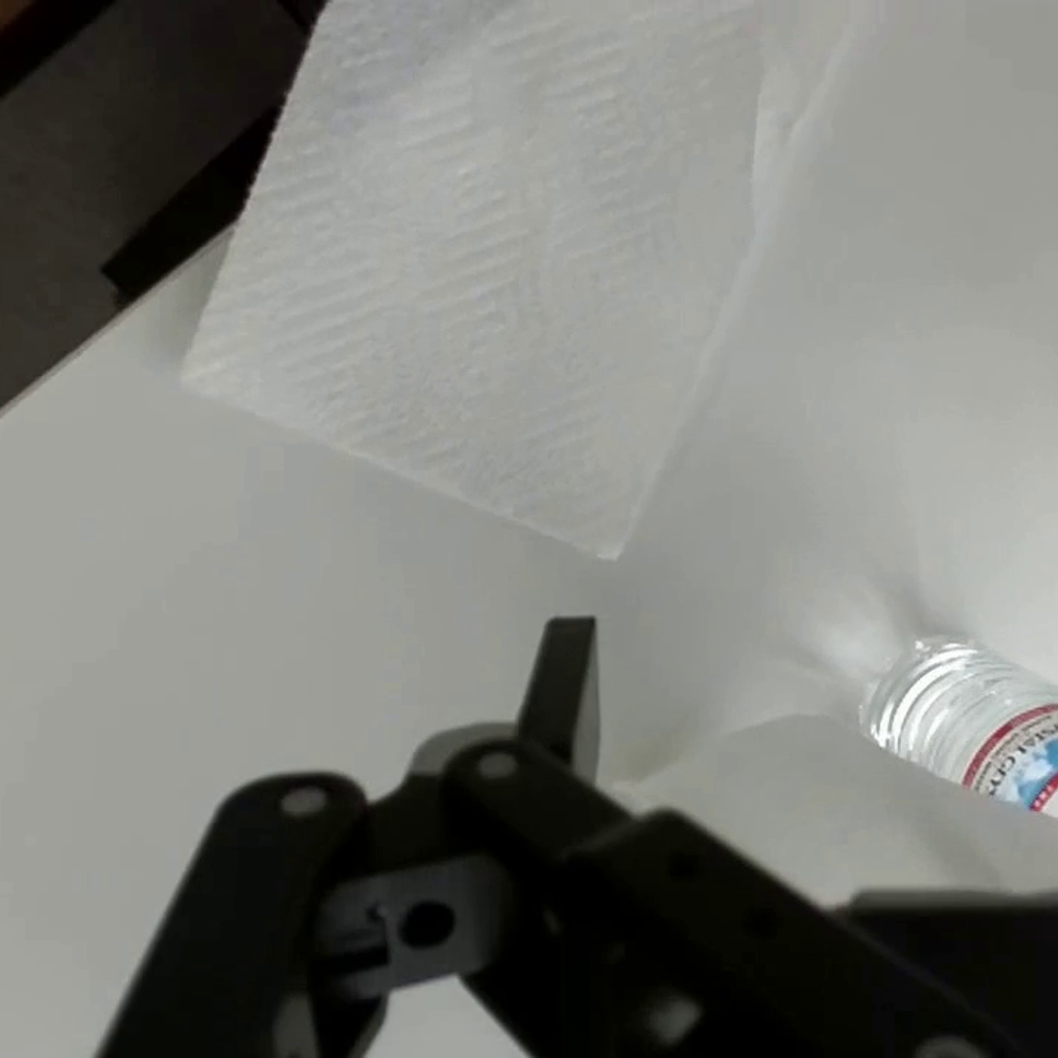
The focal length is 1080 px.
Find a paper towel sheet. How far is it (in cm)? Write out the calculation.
Location: (491, 278)
Endpoints: (289, 94), (749, 285)
Size in pixels = √((749 - 289)² + (285 - 94)²) = 498 px
Real size ≈ 15.9 cm
Distance from the camera = focal length × real size / size in pixels = 1080 × 15.9 / 498 = 34.5 cm
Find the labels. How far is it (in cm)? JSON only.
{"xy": [1051, 751], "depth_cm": 31.8}
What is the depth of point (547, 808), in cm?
10.8
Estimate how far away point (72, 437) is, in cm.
34.4
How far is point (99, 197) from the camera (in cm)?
106.5
